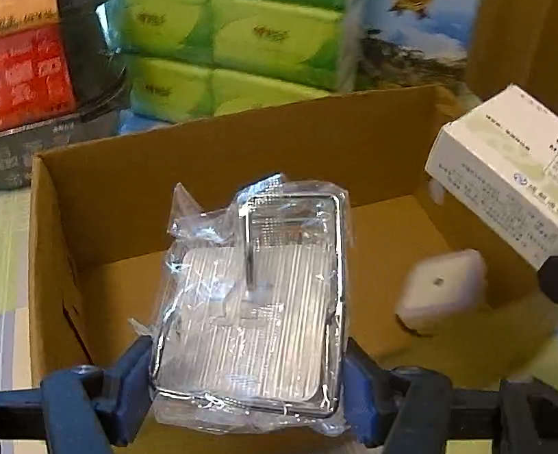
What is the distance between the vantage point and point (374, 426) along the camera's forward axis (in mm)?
100

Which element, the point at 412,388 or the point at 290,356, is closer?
the point at 412,388

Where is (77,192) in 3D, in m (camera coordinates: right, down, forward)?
(-0.150, -0.026, 0.360)

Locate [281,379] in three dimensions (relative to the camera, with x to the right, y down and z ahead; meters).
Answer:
(0.001, 0.041, 0.133)

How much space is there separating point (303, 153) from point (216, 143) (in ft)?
0.27

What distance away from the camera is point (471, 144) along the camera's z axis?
0.584 feet

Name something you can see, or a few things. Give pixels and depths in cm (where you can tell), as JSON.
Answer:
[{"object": "clear plastic-wrapped metal-framed pack", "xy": [259, 316]}, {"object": "open cardboard box", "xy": [53, 281], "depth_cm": 29.4}, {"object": "blue milk carton box", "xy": [423, 7], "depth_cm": 49.9}]

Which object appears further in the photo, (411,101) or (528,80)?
(528,80)

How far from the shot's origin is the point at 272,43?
463mm

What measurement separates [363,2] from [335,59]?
99 mm

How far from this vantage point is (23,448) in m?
0.32

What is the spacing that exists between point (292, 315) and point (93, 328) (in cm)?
28.2

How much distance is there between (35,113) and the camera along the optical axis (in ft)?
1.41

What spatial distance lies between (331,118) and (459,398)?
347 mm

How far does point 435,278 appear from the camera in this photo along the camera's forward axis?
0.38 metres

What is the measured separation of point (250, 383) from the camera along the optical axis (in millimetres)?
133

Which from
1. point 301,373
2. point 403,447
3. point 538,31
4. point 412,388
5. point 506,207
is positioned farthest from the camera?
point 538,31

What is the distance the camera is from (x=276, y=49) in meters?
0.47
